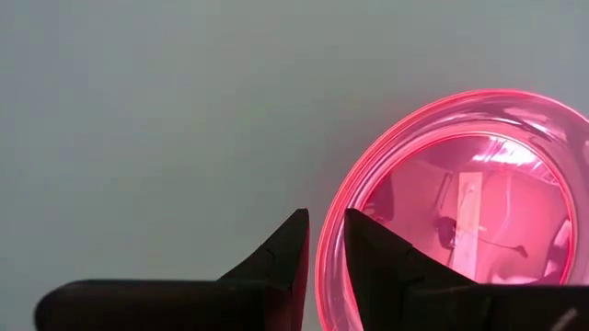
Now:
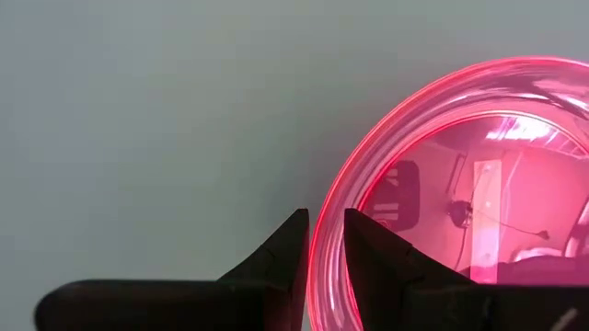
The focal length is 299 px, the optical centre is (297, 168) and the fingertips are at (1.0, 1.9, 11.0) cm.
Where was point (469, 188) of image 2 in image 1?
[455, 205]
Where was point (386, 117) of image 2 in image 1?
[386, 131]
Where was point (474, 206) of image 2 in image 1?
[460, 224]
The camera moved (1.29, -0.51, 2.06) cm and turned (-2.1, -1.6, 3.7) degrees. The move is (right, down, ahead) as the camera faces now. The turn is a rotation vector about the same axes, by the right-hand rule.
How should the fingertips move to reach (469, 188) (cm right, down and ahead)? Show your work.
In image 1: (455, 205)
Lens distortion: small
Corrected for the turn = (455, 205) rotated by (2.1, 1.6, -3.7) degrees = (467, 184)
Disparity in y = 184 - 188 = -4 px, too small to triangulate
Depth ≈ 13.5 cm
Right of the camera = (x - centre x) · depth / focal length = (469 - 297) · 13.5 / 299 = 7.8 cm
Down from the camera = (y - centre y) · depth / focal length = (188 - 168) · 13.5 / 299 = 0.9 cm
From the fingertips = (right, down, depth) - fingertips = (7.8, 0.9, 13.5) - (1.0, 1.9, 11.0) = (6.8, -1.0, 2.5) cm
Between the fingers? no
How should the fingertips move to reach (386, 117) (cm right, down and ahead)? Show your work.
In image 1: (386, 131)
Lens distortion: small
Corrected for the turn = (386, 131) rotated by (2.1, 1.6, -3.7) degrees = (393, 113)
Disparity in x = 393 - 386 = 7 px, too small to triangulate
Depth ≈ 11.7 cm
Right of the camera = (x - centre x) · depth / focal length = (386 - 297) · 11.7 / 299 = 3.5 cm
Down from the camera = (y - centre y) · depth / focal length = (117 - 168) · 11.7 / 299 = -2.0 cm
From the fingertips = (right, down, depth) - fingertips = (3.5, -2.0, 11.7) - (1.0, 1.9, 11.0) = (2.5, -3.9, 0.7) cm
Between the fingers? no
